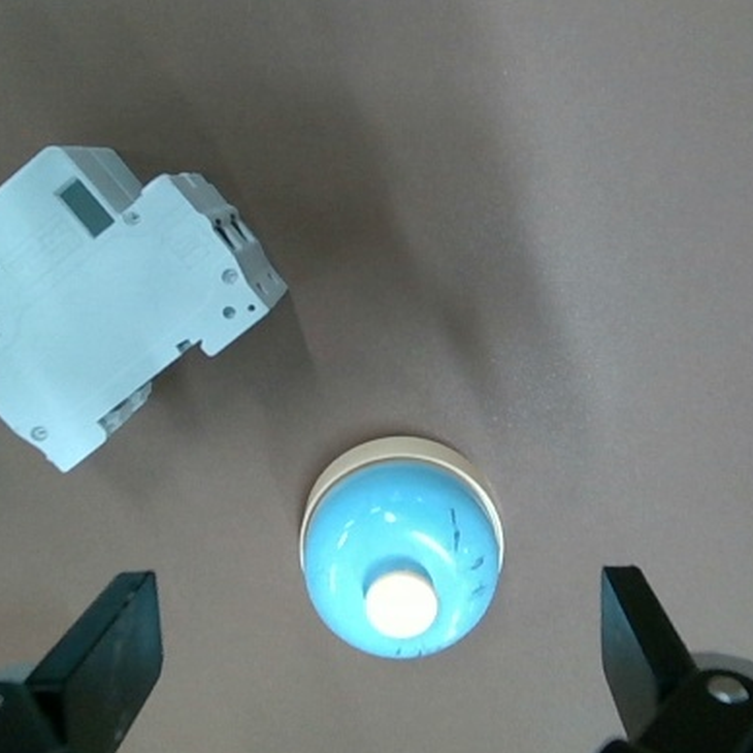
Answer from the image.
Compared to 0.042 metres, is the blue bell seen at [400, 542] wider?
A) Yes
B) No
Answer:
A
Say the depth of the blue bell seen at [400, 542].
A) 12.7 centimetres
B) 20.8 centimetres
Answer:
B
